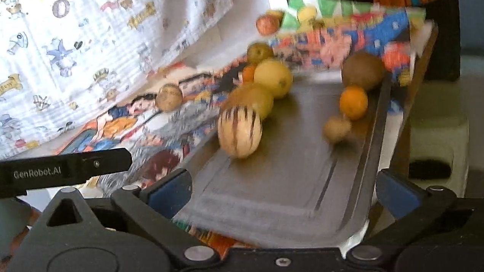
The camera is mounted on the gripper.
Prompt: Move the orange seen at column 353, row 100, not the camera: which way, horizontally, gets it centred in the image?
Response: left

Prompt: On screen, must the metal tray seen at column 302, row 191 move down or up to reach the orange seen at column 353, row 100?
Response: up

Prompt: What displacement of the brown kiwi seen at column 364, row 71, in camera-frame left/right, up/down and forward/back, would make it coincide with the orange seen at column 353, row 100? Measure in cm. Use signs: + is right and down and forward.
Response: [-2.3, +3.6, -3.5]

